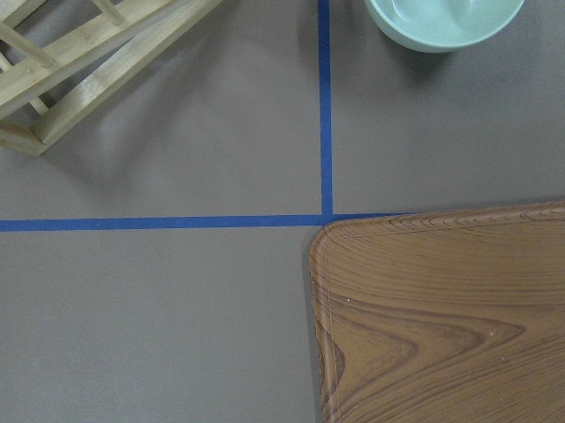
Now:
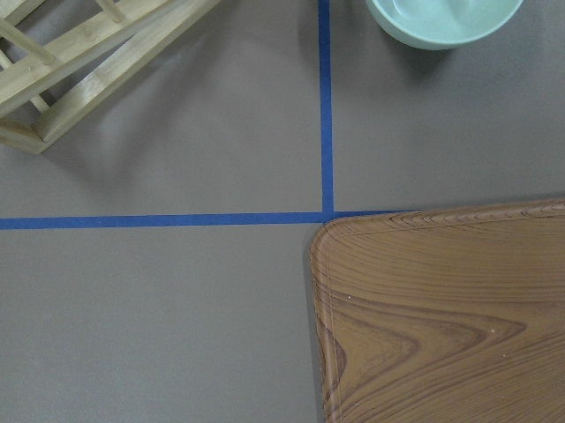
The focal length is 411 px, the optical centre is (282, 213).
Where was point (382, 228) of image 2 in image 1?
[381, 231]
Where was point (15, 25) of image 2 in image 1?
[14, 27]
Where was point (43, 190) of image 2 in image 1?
[42, 192]
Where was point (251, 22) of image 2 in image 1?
[250, 24]
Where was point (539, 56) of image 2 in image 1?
[539, 59]
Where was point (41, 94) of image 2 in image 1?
[40, 96]
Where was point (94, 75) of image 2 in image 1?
[93, 77]
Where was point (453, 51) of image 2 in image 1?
[452, 54]
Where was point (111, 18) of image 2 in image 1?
[110, 20]
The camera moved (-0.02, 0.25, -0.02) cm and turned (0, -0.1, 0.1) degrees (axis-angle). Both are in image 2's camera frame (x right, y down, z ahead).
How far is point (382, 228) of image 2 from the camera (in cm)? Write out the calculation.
Match in image 1: (381, 231)
Lens distortion: small
Without the rotation = (381, 231) rotated by (0, 0.1, -0.1) degrees = (382, 231)
Disparity in y = 231 - 228 = 3 px, too small to triangulate
Depth by eye: about 36.6 cm
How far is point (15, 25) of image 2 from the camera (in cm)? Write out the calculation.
Match in image 1: (14, 27)
Lens distortion: small
Without the rotation = (14, 27) rotated by (0, 0.1, -0.1) degrees = (15, 28)
Disparity in y = 28 - 25 = 3 px, too small to triangulate
Depth by eye: about 37.2 cm
